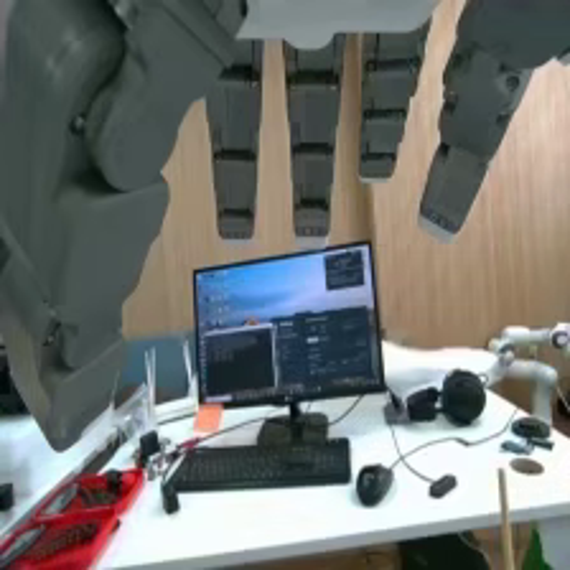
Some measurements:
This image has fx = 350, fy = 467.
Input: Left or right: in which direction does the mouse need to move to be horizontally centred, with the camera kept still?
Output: left
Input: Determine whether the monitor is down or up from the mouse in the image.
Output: up
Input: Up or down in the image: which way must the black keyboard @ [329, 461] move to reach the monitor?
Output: up
